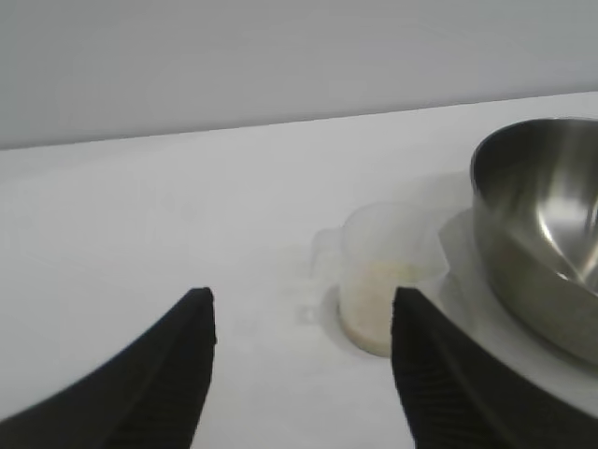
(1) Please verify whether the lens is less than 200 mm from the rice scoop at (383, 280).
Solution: no
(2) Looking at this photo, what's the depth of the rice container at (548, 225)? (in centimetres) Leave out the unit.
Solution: 40.5
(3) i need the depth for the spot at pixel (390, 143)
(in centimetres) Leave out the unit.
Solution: 52.6
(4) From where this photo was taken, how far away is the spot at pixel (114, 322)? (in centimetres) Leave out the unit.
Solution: 32.6
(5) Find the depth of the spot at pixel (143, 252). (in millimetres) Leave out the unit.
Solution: 379
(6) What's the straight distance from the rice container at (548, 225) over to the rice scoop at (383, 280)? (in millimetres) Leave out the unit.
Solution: 170
